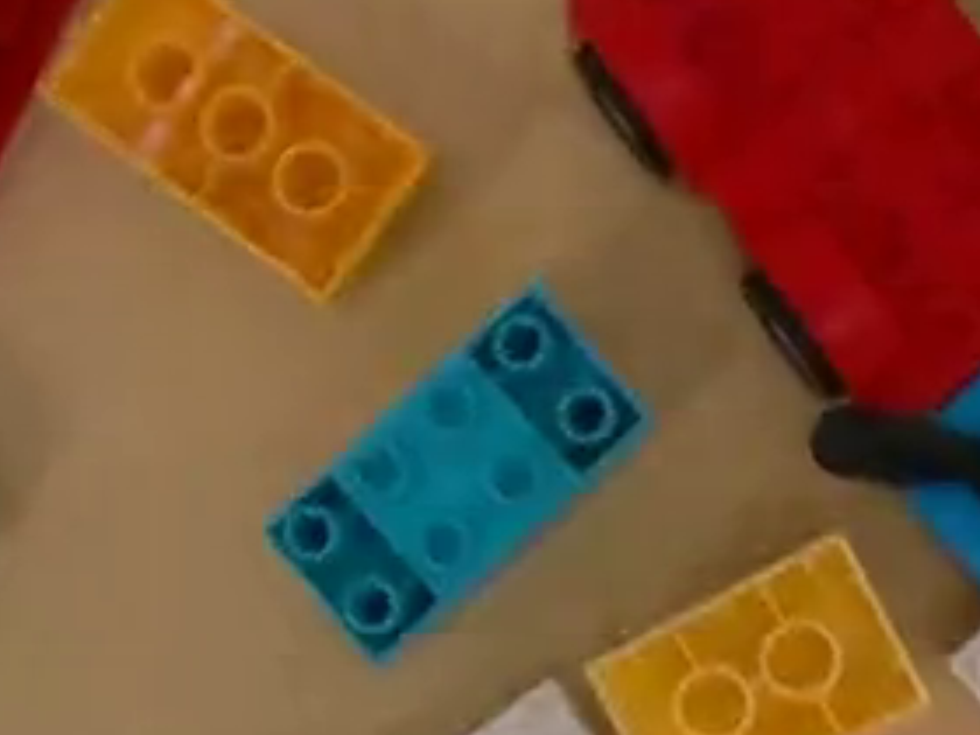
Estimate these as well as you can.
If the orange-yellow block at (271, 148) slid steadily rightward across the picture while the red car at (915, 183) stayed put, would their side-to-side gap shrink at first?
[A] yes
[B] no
[A] yes

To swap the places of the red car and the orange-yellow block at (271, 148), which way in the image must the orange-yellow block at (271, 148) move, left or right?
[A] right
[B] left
[A] right

